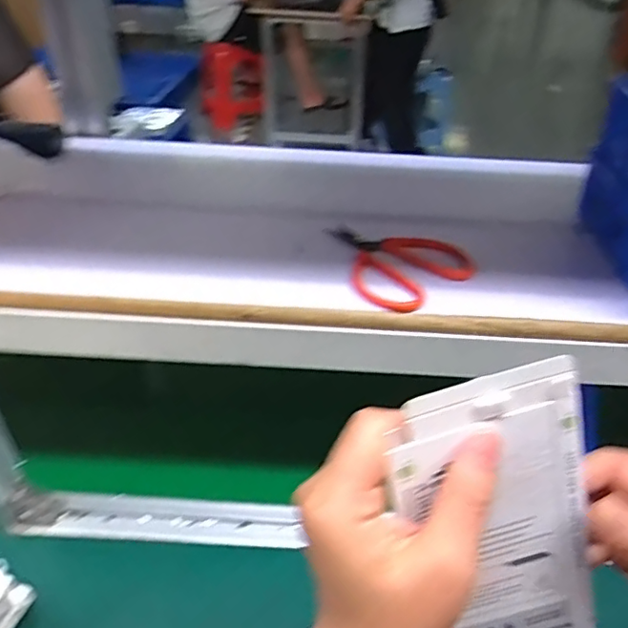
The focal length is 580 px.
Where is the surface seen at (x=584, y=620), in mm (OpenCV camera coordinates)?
(139, 157, 296)

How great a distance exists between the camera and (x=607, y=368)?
1.391 feet

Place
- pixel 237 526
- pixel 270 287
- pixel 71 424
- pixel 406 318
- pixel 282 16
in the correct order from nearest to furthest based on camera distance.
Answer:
pixel 406 318, pixel 270 287, pixel 237 526, pixel 71 424, pixel 282 16

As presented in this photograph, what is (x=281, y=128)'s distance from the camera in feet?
9.043

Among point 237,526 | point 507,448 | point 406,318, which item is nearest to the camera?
point 507,448

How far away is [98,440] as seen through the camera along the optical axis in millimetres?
767

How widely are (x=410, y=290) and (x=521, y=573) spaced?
0.211 metres

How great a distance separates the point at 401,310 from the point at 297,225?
0.473 feet

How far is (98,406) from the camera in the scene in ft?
2.486

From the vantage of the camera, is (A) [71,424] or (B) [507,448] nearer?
(B) [507,448]

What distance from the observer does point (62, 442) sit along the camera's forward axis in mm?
765

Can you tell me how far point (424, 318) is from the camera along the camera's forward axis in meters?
0.411

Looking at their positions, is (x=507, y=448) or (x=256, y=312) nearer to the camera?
(x=507, y=448)

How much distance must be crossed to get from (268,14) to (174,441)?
2.397 meters

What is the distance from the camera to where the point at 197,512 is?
1.813 feet

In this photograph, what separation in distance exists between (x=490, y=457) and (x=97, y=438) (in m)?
0.634

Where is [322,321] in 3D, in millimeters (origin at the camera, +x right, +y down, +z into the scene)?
(6, 5, 423)

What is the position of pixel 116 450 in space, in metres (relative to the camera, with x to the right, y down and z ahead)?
(-0.252, 0.174, 0.769)

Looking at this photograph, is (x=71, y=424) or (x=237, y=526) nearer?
(x=237, y=526)

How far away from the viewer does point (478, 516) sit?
0.769 ft

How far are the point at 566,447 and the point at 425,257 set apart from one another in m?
0.236

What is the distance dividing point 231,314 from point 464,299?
171 mm

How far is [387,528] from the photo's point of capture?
23.9 cm
